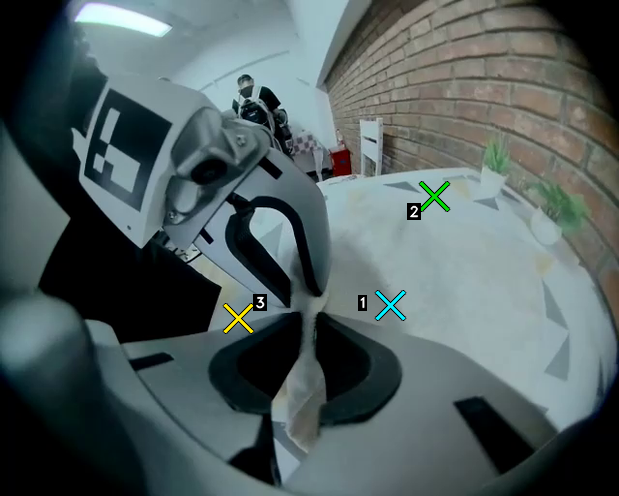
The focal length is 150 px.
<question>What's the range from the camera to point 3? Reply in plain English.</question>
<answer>The distance from the camera to point 3 comes out to 13.7 cm.</answer>
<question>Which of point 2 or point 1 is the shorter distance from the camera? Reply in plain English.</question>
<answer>Comparing point 2 with point 1, the nearer to the camera is point 1.</answer>
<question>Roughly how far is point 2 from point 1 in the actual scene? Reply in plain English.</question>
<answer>The vector from point 2 to point 1 has a length of 22.4 cm.</answer>
